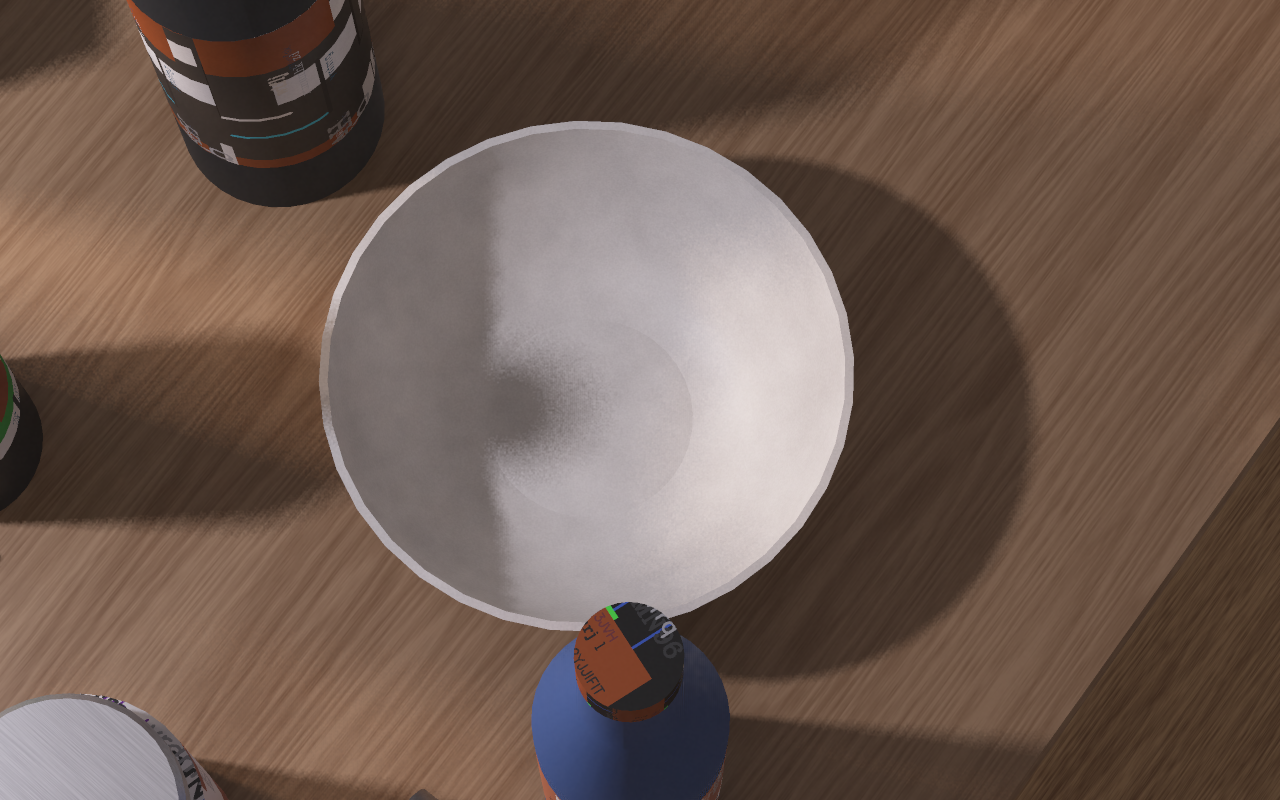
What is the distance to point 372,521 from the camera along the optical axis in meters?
0.964

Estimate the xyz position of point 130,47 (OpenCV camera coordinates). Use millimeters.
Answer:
(-192, -132, 1081)

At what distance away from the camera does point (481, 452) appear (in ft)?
3.380

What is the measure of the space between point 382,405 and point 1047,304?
24.5 cm

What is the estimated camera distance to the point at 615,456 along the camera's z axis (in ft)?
3.381

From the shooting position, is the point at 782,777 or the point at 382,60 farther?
the point at 382,60

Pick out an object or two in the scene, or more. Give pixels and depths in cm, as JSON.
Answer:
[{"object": "bottle", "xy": [630, 713], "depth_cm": 77.8}]

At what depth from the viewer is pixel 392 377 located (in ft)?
3.340

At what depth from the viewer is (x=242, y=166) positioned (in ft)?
3.365

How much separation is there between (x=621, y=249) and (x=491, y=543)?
118 millimetres

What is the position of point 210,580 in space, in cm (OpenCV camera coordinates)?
(-15.3, 6.4, 102.2)

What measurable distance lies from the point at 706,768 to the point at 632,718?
3.09 inches

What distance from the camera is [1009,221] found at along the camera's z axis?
1.060 metres

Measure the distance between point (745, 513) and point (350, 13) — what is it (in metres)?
0.220

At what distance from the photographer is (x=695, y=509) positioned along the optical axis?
1.020 meters

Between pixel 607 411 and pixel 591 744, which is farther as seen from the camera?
pixel 607 411

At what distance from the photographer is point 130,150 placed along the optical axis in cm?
106.9

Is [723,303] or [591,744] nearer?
[591,744]
